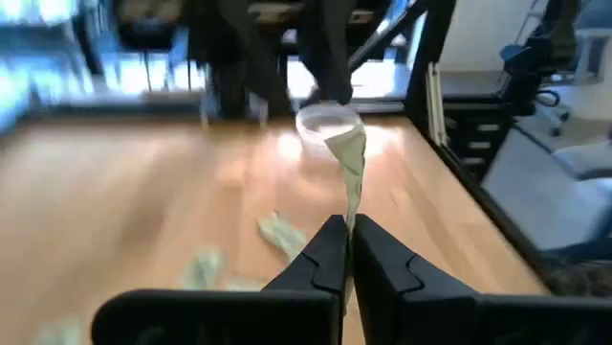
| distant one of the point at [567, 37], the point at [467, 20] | The point at [467, 20]. |
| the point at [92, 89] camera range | 0.65 m. |
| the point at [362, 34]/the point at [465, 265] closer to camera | The point at [362, 34]. |
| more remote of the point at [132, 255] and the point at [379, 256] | The point at [132, 255]. |
